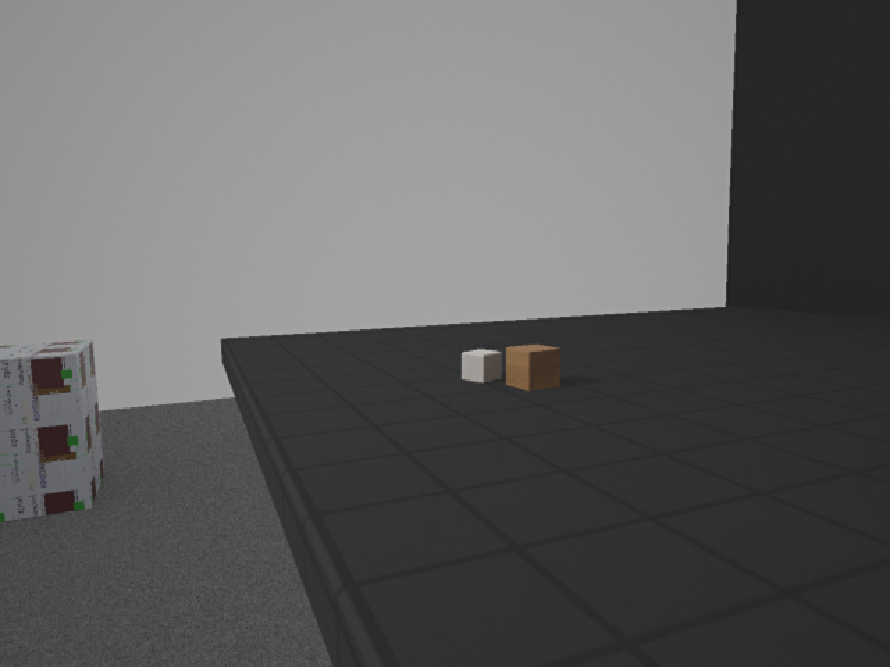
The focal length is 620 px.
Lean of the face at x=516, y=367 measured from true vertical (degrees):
0
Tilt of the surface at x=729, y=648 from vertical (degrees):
90
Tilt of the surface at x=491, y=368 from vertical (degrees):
0
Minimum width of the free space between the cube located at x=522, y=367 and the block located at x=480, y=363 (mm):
14
